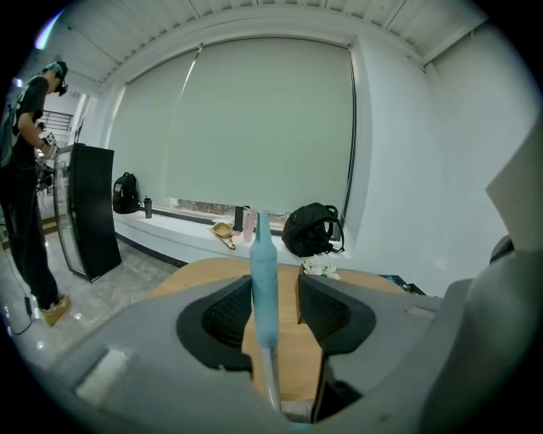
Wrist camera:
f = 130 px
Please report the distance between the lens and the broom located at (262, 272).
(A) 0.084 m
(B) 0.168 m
(A)
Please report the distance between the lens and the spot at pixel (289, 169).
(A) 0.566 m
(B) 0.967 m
(B)
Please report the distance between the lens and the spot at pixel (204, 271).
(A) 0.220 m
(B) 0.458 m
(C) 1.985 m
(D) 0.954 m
(B)
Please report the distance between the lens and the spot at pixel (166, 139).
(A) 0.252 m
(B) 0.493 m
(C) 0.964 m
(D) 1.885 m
(C)
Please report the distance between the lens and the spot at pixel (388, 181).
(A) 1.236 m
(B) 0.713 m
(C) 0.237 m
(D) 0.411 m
(B)
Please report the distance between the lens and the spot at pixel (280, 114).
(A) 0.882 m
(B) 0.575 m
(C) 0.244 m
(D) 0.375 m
(A)
